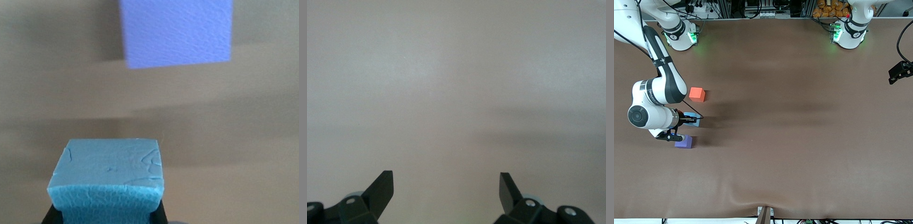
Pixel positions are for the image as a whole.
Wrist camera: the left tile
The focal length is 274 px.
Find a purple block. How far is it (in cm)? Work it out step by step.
Location: (175, 6)
Endpoints: (120, 13), (232, 2)
Apparent size = √((232 - 120)² + (13 - 2)²) = 113 px
Physical size ≈ 6.1 cm
Distance = focal length × physical size / apparent size = 274 × 6.1 / 113 = 14.8 cm
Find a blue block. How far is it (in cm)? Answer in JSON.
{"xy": [107, 205], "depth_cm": 13.5}
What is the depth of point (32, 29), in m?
0.218
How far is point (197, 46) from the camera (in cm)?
16.0
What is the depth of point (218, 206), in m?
0.280
